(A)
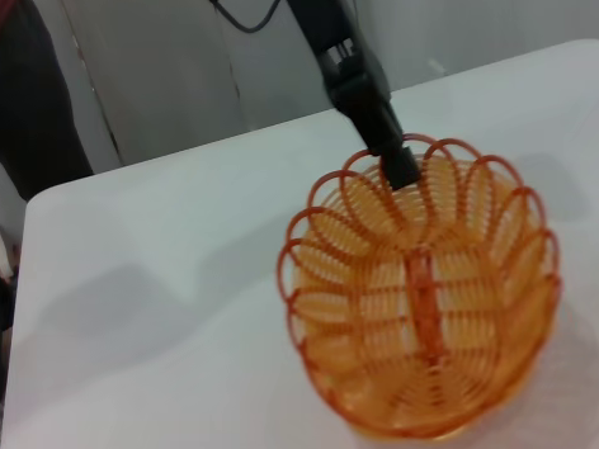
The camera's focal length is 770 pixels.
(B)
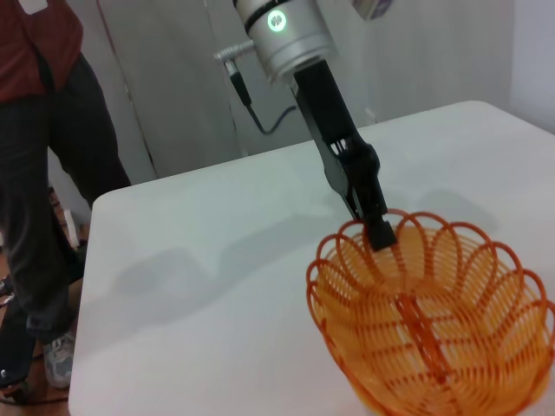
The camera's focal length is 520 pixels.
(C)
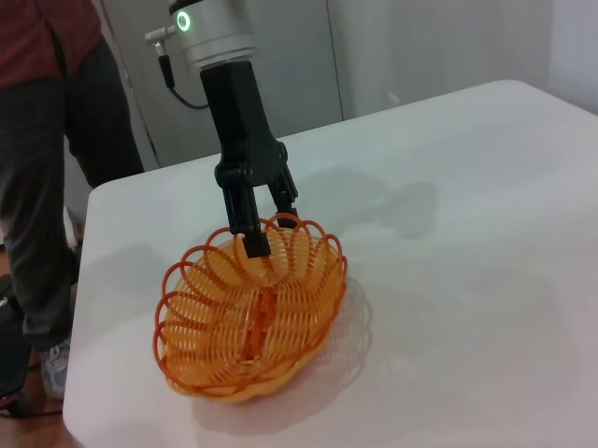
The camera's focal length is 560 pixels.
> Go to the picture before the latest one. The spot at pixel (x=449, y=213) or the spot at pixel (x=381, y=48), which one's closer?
The spot at pixel (x=449, y=213).
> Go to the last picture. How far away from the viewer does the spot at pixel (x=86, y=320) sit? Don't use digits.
Forty-nine centimetres.
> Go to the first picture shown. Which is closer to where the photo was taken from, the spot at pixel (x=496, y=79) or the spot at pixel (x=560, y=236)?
The spot at pixel (x=560, y=236).
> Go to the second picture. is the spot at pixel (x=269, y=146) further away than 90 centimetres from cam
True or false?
True.
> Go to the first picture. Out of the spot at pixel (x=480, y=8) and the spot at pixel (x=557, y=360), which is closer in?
The spot at pixel (x=557, y=360).
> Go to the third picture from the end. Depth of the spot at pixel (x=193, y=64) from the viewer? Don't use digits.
One hundred sixty-three centimetres.
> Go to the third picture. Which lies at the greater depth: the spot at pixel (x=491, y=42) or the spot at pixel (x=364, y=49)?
The spot at pixel (x=364, y=49).
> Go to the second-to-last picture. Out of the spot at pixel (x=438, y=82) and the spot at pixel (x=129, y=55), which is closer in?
The spot at pixel (x=438, y=82).
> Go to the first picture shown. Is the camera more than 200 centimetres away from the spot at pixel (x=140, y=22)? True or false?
False.
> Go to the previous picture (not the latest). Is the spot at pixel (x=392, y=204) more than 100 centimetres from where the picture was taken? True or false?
False.
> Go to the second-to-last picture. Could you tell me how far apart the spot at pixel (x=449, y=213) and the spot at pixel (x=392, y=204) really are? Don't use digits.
Six centimetres.
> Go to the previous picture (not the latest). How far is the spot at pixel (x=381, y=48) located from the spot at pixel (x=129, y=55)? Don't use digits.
Seventy-two centimetres.
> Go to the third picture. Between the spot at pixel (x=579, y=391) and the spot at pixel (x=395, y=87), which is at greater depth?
The spot at pixel (x=395, y=87).
